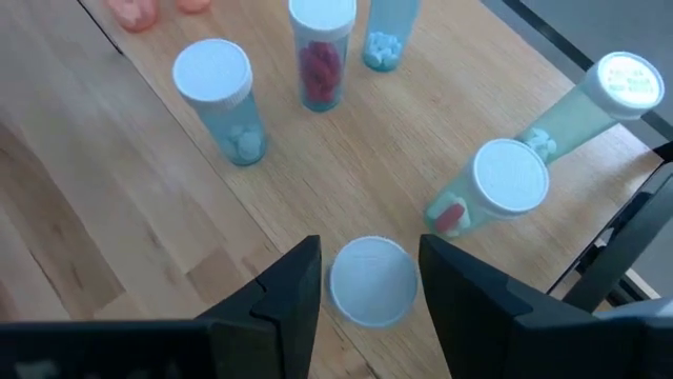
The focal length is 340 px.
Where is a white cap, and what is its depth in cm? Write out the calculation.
Pixel: (211, 66)
Opposite edges: (172, 74), (251, 74)
Size in the image = 251 - 172 = 79 px
Real size ≈ 2.6 cm
Depth = focal length × real size / size in the image = 340 × 2.6 / 79 = 11.2 cm
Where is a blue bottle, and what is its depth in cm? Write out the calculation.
Pixel: (389, 20)
Opposite edges: (367, 30), (408, 37)
Size in the image = √((408 - 367)² + (37 - 30)²) = 42 px
Real size ≈ 2.2 cm
Depth = focal length × real size / size in the image = 340 × 2.2 / 42 = 17.8 cm
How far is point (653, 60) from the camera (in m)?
1.540
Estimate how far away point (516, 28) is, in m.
1.539
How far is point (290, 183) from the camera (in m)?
0.171
